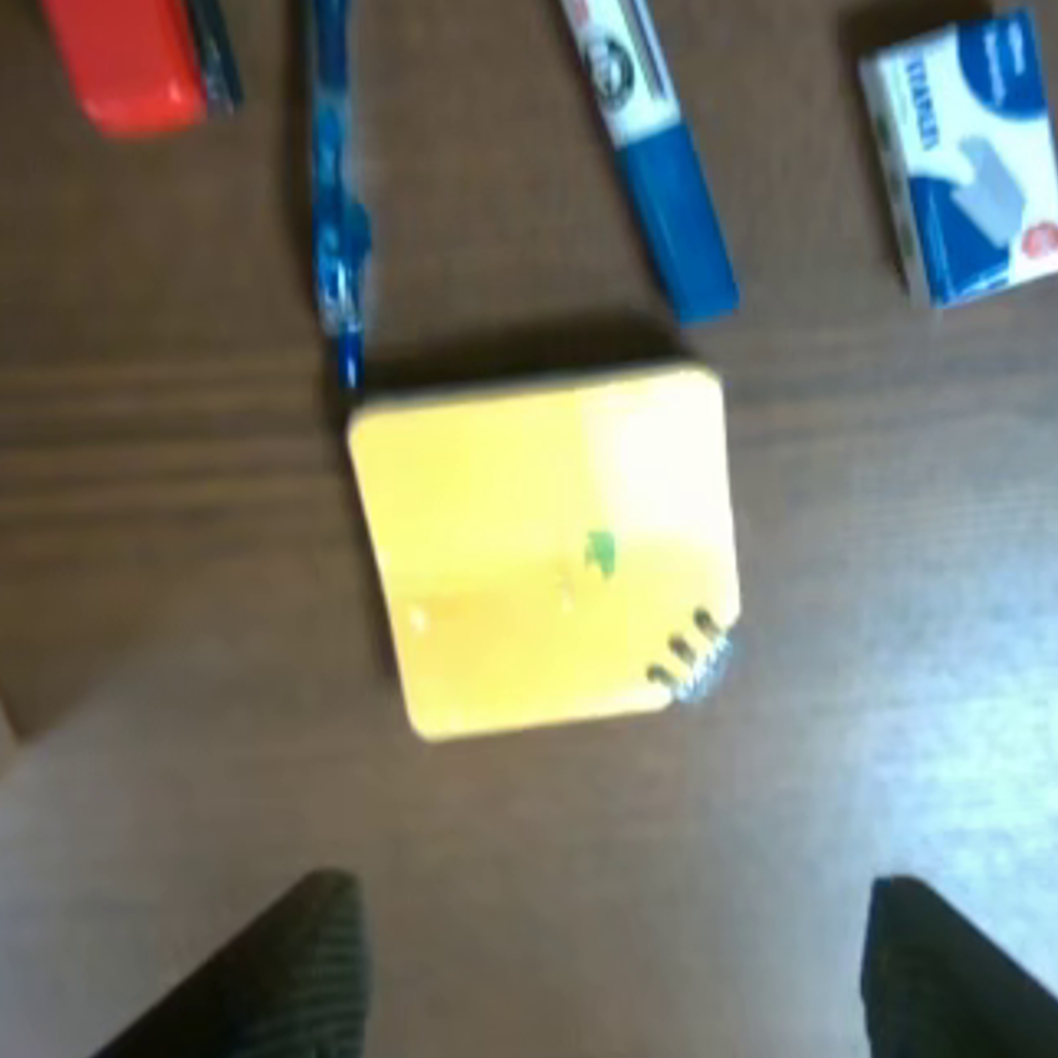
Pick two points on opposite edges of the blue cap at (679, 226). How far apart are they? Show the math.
Real size ≈ 3.8 cm
Endpoints: (649, 135), (709, 315)
Size in the image = √((709 − 649)² + (315 − 135)²) = 190 px
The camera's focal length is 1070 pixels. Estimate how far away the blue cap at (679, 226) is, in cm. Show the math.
Distance = focal length × real size / size in the image = 1070 × 3.8 / 190 = 21.4 cm
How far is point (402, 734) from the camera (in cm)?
26.8
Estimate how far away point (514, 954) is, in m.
0.294
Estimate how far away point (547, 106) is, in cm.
22.1
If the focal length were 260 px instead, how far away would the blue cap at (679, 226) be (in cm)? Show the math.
Distance = focal length × real size / size in the image = 260 × 3.8 / 190 = 5.2 cm
